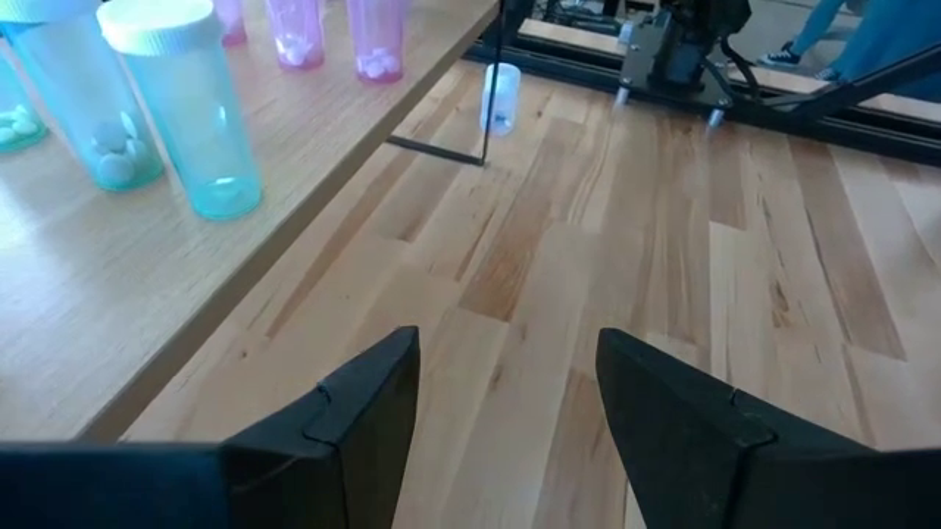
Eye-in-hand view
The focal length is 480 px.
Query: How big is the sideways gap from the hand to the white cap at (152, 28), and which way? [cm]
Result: left: 8.8
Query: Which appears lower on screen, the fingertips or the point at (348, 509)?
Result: the point at (348, 509)
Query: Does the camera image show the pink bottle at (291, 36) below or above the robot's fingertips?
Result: above
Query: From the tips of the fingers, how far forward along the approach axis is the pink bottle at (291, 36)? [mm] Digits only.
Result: 152
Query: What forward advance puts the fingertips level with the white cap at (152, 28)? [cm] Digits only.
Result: 3.1
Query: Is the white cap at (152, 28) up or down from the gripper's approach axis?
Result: up
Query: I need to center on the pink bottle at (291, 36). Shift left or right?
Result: left
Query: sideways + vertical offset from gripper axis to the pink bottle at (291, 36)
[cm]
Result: left: 9.7, up: 8.3
